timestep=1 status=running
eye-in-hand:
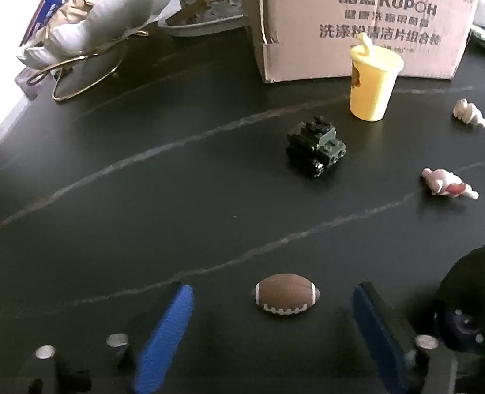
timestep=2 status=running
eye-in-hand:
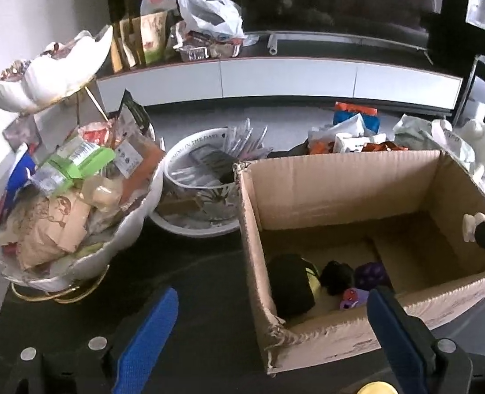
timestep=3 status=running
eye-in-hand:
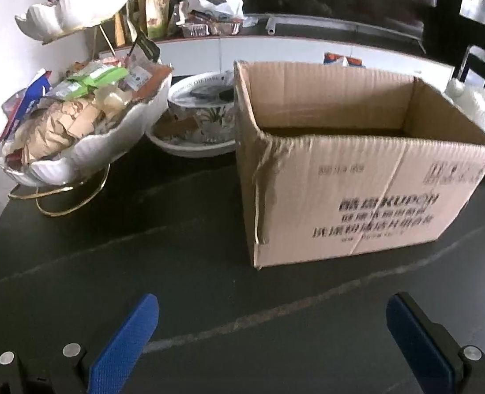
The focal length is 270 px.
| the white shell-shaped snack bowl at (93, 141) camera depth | 24.0cm |
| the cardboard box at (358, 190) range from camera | 18.8cm |
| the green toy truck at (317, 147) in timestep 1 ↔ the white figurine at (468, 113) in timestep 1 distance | 16.9cm |
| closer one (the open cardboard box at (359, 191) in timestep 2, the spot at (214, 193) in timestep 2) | the open cardboard box at (359, 191) in timestep 2 |
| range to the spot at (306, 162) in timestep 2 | 23.1cm |
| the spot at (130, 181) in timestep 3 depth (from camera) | 36.5cm |
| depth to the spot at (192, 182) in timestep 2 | 35.1cm |
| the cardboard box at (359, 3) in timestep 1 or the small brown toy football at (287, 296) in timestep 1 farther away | the cardboard box |
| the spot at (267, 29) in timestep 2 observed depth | 126.5cm |
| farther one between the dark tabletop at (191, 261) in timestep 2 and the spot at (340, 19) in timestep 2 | the spot at (340, 19) in timestep 2 |
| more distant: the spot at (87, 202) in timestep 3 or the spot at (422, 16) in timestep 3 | the spot at (422, 16) in timestep 3 |
